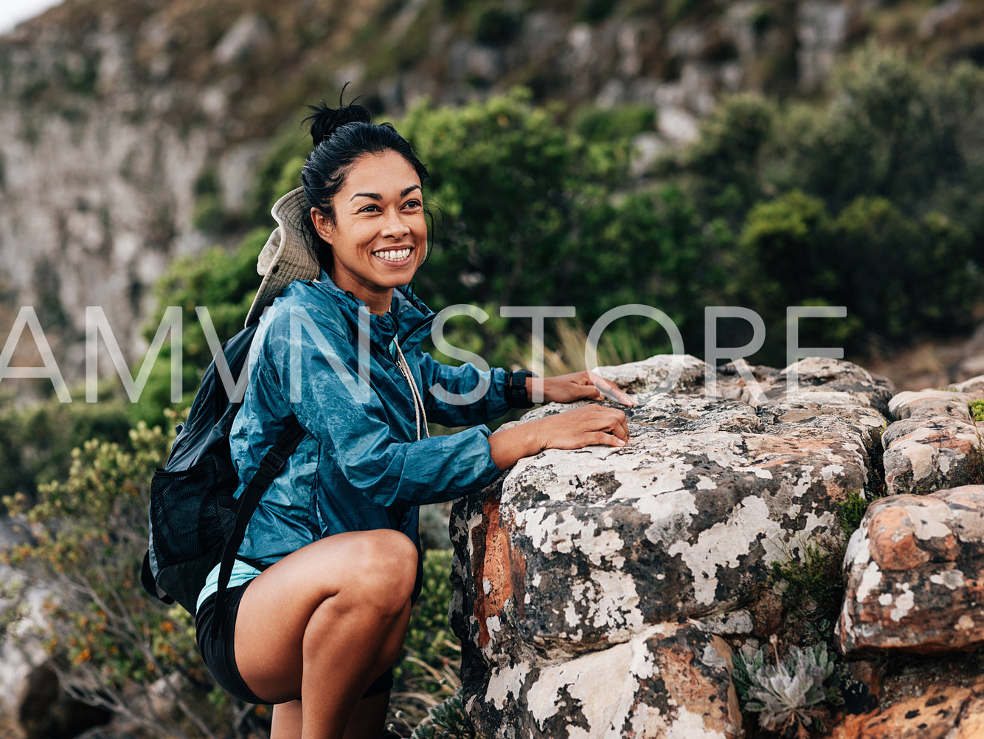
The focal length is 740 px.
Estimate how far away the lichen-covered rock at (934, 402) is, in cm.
281.1
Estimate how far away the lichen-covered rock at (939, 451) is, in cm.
223.6
